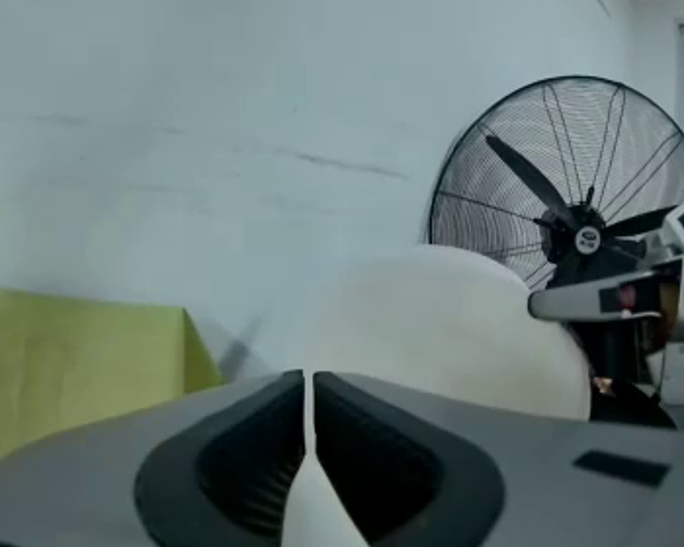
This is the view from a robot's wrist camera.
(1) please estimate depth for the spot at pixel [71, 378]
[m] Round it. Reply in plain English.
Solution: It's roughly 0.30 m from the lens.
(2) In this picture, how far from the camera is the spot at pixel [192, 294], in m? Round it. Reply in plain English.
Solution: About 0.58 m.
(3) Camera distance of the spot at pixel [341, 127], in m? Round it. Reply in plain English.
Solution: Estimated at 0.57 m.
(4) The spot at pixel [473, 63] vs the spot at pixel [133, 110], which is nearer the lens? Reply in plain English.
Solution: The spot at pixel [133, 110], it seems.
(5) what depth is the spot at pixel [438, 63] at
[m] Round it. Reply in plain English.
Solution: I'd estimate 0.60 m.
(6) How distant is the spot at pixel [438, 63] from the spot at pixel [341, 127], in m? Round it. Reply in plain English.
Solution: I get 0.32 m.
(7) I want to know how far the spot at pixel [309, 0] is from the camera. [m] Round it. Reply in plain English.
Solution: It's about 0.42 m away.
